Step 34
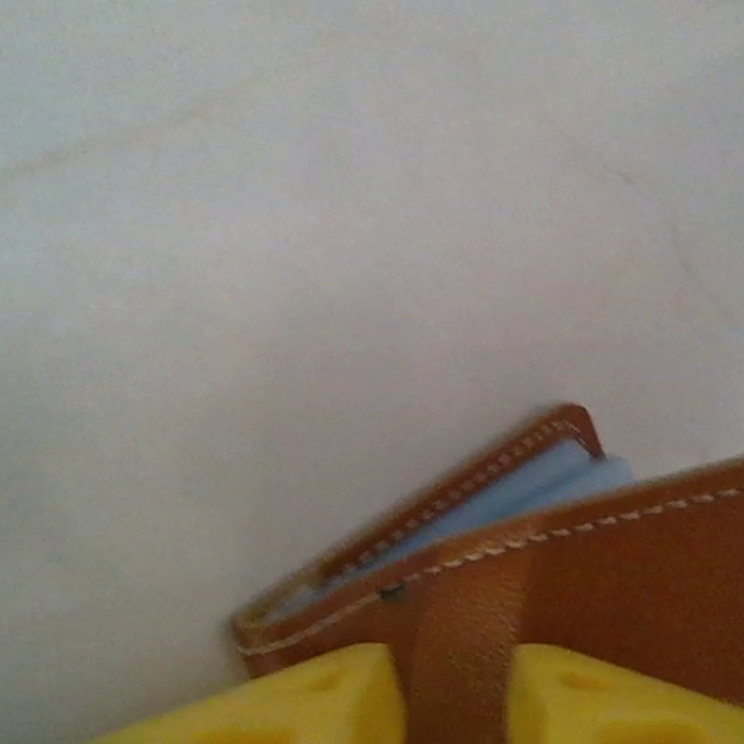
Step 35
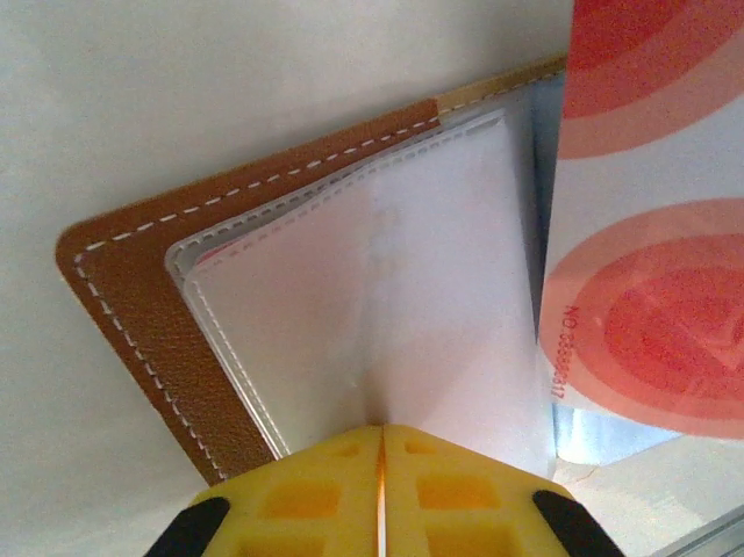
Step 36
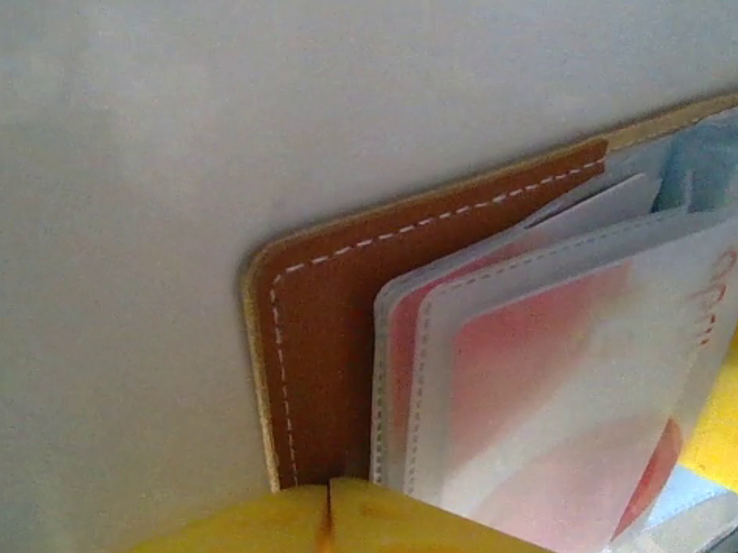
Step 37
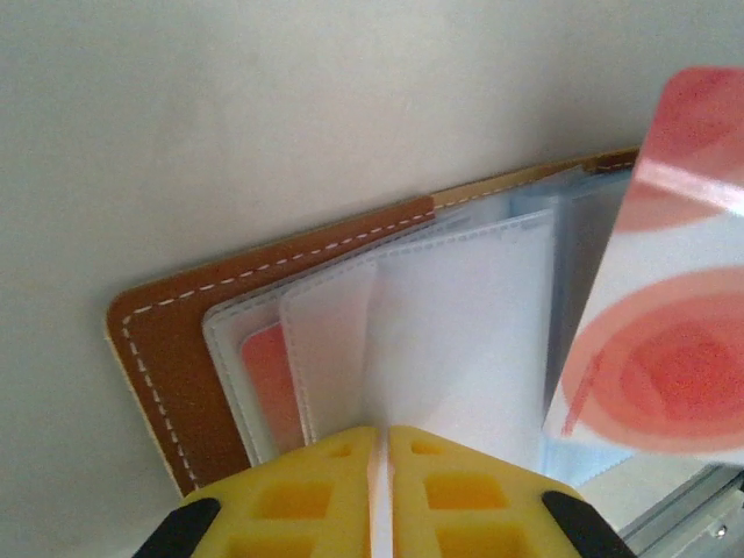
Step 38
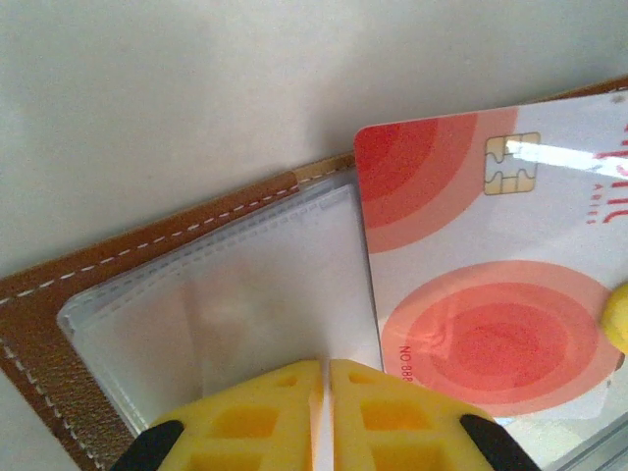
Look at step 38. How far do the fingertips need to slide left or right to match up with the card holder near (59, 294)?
I'd say 4.5 cm to the left.
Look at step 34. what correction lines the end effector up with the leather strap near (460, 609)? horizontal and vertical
Roughly 0.2 cm to the right and 1.0 cm up.
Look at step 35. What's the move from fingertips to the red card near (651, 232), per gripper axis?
4.0 cm to the right, 4.9 cm up and 0.5 cm back to reach the red card near (651, 232).
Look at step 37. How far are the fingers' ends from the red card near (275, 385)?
It measures 2.8 cm.
